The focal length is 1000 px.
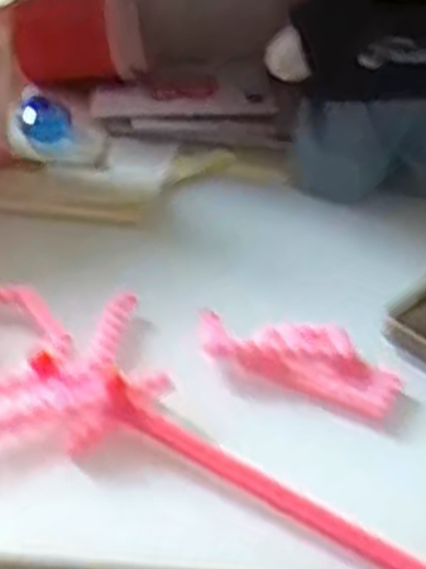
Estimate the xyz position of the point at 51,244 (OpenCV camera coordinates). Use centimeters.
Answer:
(-8.2, -2.0, 50.9)

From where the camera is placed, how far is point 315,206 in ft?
1.790

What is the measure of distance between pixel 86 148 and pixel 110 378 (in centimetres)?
21.5

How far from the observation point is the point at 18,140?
0.547 meters

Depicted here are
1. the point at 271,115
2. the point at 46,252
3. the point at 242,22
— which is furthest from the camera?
the point at 242,22

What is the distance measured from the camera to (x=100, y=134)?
0.565m

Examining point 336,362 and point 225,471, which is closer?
point 225,471

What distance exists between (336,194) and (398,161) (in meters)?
0.038

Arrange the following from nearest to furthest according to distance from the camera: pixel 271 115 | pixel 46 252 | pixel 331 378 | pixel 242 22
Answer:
pixel 331 378 → pixel 46 252 → pixel 271 115 → pixel 242 22

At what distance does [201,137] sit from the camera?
1.860 feet

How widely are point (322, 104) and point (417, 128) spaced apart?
0.052 meters

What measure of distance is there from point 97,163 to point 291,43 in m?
0.125

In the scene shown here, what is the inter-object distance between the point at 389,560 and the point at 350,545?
0.014 metres

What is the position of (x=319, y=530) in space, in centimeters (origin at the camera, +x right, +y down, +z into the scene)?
(3.6, 8.4, 34.3)

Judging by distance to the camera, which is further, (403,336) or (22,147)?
(22,147)

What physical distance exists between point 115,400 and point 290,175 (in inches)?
9.15

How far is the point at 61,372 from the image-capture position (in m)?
0.392

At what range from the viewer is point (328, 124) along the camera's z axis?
0.537 m

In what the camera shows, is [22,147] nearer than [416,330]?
No

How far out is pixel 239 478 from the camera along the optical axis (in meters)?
0.357

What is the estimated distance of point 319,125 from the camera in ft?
1.775

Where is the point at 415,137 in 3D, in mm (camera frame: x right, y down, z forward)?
(106, -77, 526)

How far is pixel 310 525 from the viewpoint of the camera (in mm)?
344
